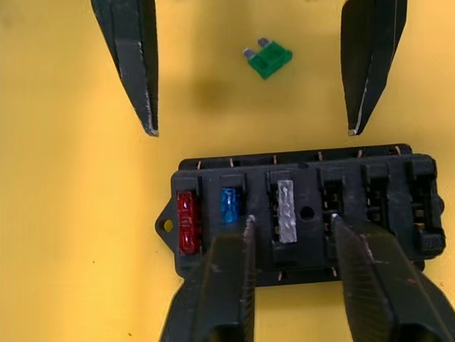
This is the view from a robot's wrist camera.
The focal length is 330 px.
Whats the length of the red fuse at <188, 212>
Use millimeters.
Roughly 21 millimeters.
Estimate depth: the blue fuse at <229, 194>. Use millimeters.
Close to 110 millimeters.
What's the 3D distance the red fuse at <188, 212> to the blue fuse at <229, 194>? Use millimeters.
Roughly 15 millimeters.
Checking: how far is the red fuse at <188, 212> from my camera right now? Use millimeters.
109 millimeters or so.
